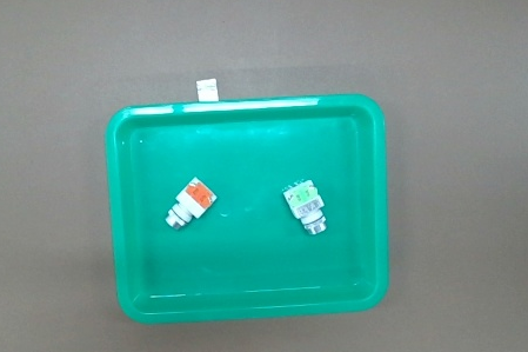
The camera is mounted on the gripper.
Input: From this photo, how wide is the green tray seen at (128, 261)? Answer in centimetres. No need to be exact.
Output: 33 centimetres
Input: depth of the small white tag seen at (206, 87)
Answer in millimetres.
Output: 564 millimetres
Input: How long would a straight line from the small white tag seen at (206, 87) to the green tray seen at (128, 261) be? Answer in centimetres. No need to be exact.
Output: 23 centimetres
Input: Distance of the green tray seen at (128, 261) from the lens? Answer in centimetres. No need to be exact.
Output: 56 centimetres
